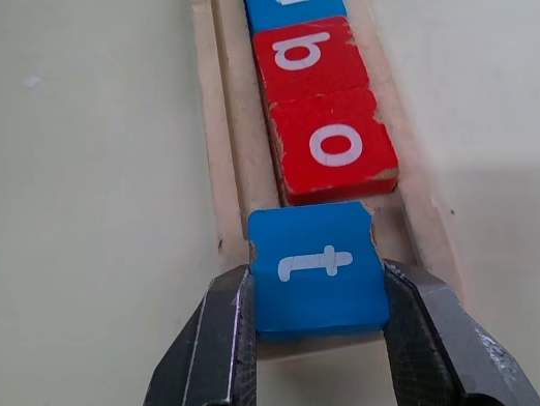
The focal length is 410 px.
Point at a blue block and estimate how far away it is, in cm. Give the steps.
Location: (316, 266)
Edge pixels: (311, 205), (323, 334)
Size in pixels = sqrt((323 - 311)^2 + (334 - 205)^2) = 130 px
True size: about 3.1 cm
Depth = focal length * true size / size in pixels = 410 * 3.1 / 130 = 9.8 cm
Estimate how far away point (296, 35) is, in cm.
12.7
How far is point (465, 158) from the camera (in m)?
0.119
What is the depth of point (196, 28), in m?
0.134
